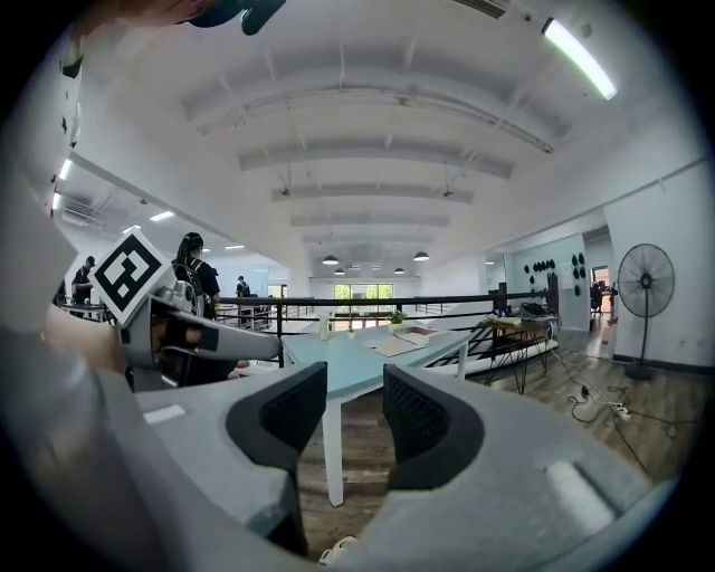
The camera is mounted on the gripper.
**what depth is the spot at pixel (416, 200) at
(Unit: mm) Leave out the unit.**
4372

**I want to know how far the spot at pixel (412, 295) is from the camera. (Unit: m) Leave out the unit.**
7.452

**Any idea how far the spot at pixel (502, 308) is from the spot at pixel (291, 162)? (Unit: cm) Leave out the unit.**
403.5

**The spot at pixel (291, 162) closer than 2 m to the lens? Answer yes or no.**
No.

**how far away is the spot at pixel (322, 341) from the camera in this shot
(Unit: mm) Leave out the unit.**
1085

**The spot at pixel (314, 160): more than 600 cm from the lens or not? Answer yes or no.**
No.

